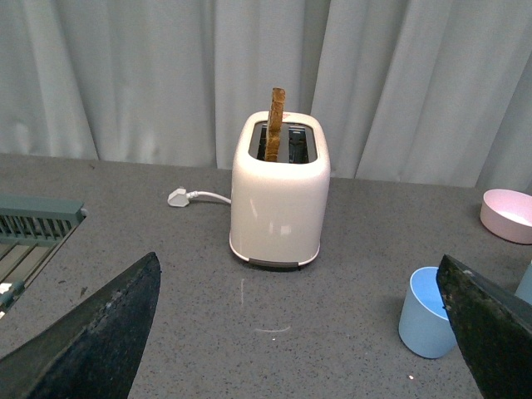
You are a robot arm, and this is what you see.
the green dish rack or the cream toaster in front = the cream toaster
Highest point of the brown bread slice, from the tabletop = 0.241m
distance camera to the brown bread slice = 0.395m
